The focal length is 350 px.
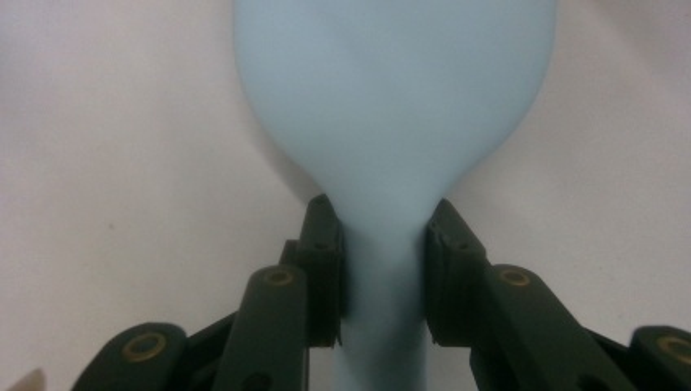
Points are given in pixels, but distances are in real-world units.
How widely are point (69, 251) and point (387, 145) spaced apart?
0.116 m

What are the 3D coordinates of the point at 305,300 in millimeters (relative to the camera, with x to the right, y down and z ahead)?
(-7, 18, 63)

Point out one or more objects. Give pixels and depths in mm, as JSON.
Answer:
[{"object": "light blue hairbrush", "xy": [391, 106], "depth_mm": 66}]

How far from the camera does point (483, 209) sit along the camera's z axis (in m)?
0.115

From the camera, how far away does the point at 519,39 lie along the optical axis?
64 millimetres

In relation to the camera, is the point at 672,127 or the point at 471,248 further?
the point at 672,127

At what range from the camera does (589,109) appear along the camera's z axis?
0.373 ft

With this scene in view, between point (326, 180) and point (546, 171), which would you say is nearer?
point (326, 180)

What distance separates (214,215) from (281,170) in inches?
1.06

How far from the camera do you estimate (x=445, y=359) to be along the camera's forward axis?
9.9cm

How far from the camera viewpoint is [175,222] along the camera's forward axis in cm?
11.7

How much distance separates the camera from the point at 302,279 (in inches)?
2.69

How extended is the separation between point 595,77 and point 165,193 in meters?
0.146

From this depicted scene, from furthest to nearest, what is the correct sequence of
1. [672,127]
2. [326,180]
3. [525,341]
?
[672,127] → [326,180] → [525,341]

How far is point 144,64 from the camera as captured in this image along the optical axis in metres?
0.117

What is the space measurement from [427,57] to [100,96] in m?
0.111

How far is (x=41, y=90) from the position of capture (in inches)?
4.65

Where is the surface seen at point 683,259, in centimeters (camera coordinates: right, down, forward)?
(10.9, 2.0, 11.3)
